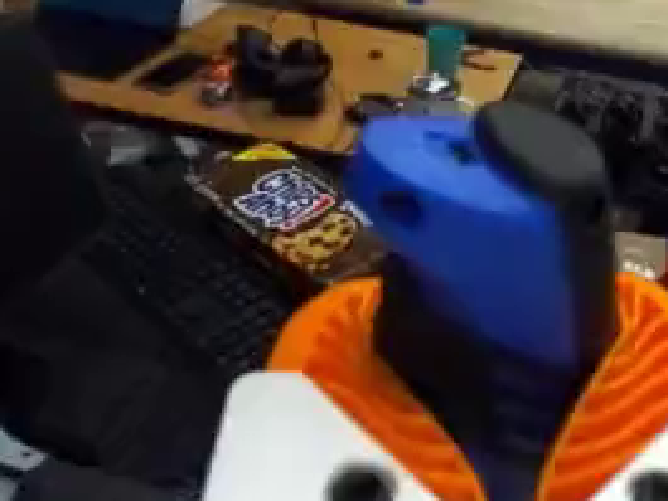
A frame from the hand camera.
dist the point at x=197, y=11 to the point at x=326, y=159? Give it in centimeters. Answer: I get 72.1 cm.
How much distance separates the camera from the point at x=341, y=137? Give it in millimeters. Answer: I'd estimate 1634 mm.
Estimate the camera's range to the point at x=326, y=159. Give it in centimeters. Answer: Close to 158.9 cm.
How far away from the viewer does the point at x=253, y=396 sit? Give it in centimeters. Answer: It's roughly 16.0 cm from the lens.
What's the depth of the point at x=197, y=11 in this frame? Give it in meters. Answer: I'd say 2.131 m.
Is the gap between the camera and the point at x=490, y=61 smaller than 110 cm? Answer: no
